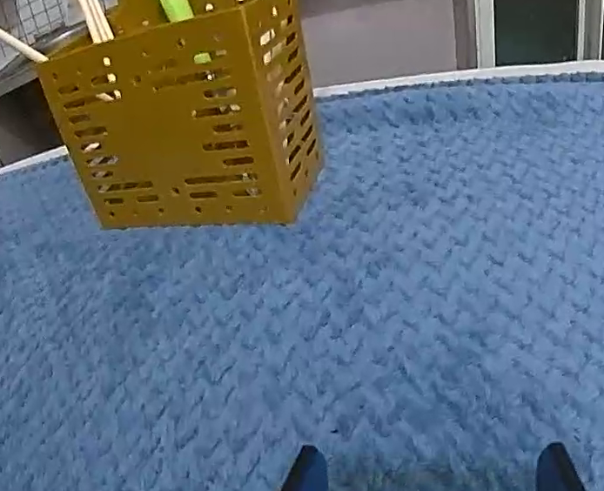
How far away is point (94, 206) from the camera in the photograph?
356mm

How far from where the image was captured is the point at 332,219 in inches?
12.01

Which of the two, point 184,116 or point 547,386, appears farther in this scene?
point 184,116

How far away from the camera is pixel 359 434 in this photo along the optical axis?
19.3 cm

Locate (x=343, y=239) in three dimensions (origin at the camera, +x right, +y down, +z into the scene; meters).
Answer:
(0.022, -0.003, 0.288)

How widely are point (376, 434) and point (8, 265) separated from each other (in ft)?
1.029

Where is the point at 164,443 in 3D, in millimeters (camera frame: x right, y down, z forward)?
(-61, 80, 212)

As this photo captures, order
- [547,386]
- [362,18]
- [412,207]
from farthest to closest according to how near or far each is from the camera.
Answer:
[362,18], [412,207], [547,386]

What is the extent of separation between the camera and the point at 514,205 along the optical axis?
281 mm

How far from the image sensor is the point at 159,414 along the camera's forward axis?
225 millimetres

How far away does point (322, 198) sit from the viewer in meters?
0.325

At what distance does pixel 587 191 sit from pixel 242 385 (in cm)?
21.6

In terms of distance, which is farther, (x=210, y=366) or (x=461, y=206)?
(x=461, y=206)

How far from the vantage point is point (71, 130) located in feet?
1.041

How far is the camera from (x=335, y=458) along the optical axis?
7.39 inches

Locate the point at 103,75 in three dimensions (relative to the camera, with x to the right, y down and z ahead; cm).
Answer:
(-11.7, -9.8, 28.3)

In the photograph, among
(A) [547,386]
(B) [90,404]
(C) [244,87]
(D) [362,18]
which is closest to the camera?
(A) [547,386]

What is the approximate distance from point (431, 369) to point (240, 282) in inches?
4.51

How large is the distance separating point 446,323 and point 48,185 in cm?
38.9

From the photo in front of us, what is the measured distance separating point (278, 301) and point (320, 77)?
3.398 ft

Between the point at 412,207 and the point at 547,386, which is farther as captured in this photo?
the point at 412,207

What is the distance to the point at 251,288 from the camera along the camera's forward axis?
10.77 inches

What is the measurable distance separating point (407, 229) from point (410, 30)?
3.411 feet
